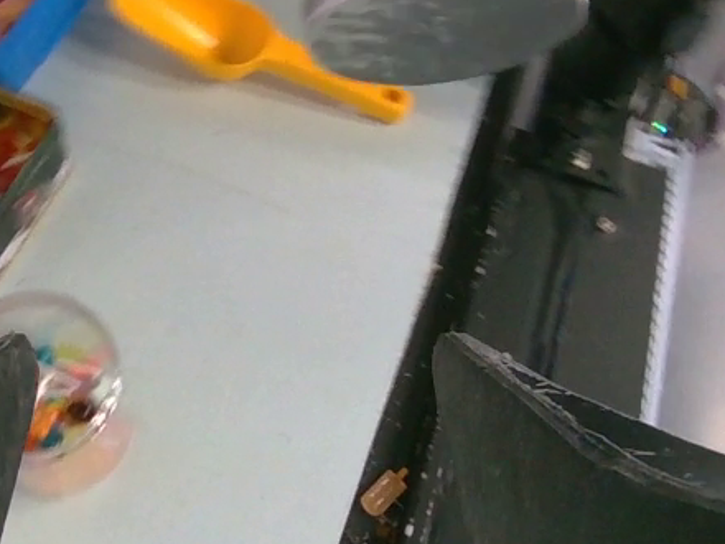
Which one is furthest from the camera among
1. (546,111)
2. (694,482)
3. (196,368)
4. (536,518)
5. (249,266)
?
(546,111)

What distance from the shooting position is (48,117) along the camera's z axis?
42.7 centimetres

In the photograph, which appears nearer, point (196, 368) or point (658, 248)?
point (196, 368)

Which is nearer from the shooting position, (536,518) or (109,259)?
(536,518)

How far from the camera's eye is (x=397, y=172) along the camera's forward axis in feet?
1.735

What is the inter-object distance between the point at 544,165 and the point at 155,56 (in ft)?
0.994

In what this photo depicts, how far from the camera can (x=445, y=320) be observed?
1.618 feet

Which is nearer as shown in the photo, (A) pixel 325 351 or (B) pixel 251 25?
(A) pixel 325 351

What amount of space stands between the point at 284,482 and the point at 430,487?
0.282 feet

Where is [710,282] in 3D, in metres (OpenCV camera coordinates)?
(0.235, 0.007, 0.535)

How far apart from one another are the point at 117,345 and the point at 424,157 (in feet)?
0.862

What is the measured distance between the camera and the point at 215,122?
513mm

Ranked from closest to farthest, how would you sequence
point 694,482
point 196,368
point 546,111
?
point 694,482
point 196,368
point 546,111

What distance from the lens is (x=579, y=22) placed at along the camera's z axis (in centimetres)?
22.5

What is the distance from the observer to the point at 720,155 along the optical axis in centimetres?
59.3

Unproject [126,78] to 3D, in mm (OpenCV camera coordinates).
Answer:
(-180, -147, 514)

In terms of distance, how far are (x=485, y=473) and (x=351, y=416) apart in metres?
0.323

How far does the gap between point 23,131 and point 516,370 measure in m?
0.426

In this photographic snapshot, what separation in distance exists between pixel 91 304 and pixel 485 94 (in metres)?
0.346

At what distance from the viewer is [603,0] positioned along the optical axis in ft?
1.622

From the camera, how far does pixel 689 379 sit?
1.627 ft

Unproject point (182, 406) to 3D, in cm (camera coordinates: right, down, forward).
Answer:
(-10.9, 8.1, 41.6)

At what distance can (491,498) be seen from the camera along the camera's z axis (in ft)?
0.392
